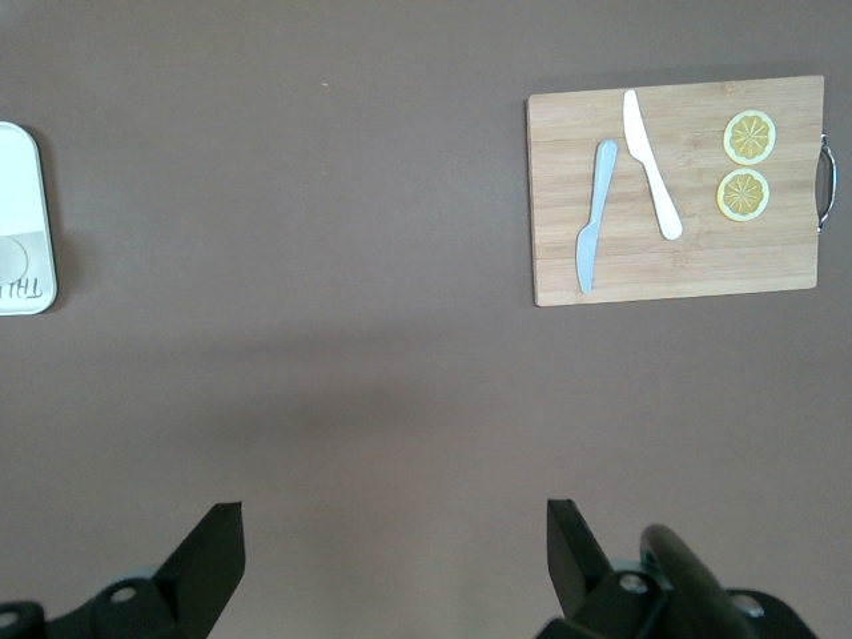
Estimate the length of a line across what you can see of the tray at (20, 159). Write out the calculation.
Physical size ≈ 21.1 cm
Edge pixels: (29, 133), (29, 314)
Apparent size = 314 - 133 = 181 px
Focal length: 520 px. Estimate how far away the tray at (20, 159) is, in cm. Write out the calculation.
Depth = focal length × physical size / apparent size = 520 × 21.1 / 181 = 60.6 cm
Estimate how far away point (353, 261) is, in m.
0.611
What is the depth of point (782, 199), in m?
0.592
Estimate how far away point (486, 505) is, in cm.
65.1
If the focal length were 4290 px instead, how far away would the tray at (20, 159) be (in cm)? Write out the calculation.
Depth = focal length × physical size / apparent size = 4290 × 21.1 / 181 = 500.1 cm
